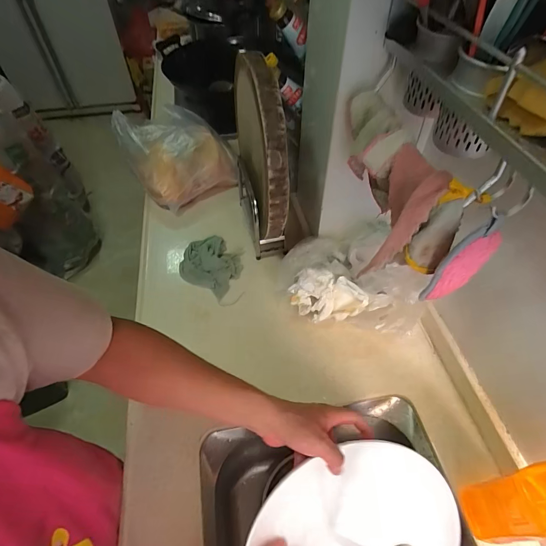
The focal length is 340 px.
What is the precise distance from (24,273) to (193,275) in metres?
0.495

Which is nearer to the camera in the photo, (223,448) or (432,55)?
(432,55)

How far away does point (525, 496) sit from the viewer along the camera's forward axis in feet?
1.321

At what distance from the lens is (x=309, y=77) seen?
84.0 cm

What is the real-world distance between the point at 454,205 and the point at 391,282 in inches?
11.84

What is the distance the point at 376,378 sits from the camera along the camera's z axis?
25.35 inches

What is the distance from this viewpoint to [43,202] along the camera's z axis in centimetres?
160.2

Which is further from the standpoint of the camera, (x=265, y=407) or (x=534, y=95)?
(x=265, y=407)

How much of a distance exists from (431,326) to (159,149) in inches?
31.87

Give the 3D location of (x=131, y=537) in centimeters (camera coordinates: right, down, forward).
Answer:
(-21.0, 39.3, 50.4)

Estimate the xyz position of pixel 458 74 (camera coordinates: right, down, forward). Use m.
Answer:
(0.205, -0.220, 0.376)

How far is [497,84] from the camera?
0.311 m

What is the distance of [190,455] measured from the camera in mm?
577

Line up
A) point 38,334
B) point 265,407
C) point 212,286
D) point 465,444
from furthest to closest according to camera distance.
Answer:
point 212,286 > point 465,444 > point 265,407 > point 38,334

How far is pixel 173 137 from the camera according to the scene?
0.993 meters

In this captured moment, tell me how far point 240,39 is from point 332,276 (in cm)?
95.9

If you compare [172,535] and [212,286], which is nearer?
[172,535]

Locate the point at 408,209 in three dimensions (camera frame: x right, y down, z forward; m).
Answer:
(0.160, -0.075, 0.400)

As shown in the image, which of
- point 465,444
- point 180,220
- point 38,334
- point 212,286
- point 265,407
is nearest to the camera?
point 38,334

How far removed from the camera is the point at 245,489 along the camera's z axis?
704 mm

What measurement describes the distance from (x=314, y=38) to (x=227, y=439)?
80.9cm

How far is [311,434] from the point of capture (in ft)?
1.325

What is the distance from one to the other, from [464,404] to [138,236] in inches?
79.02
